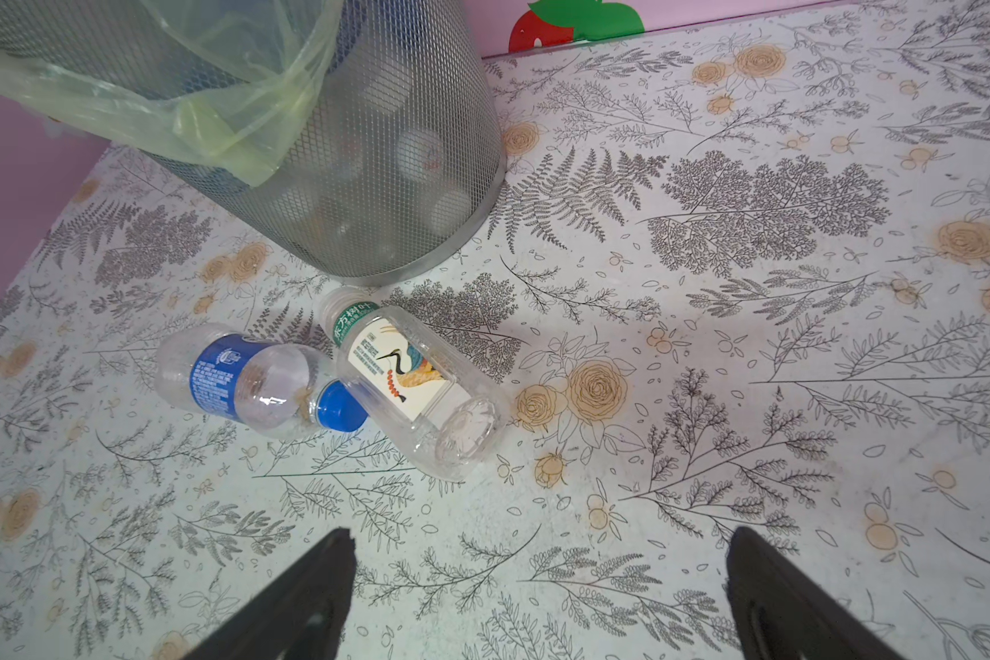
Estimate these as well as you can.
In the camera image, the blue-capped bottle seen at (271,386) is absent from which side of the white-labelled bottle seen at (431,400): right or left? Answer: right
Suppose a calibration error shifted a marker from the blue-capped bottle seen at (271,386) to the white-labelled bottle seen at (431,400). In which direction is the shift, left or right? Answer: right
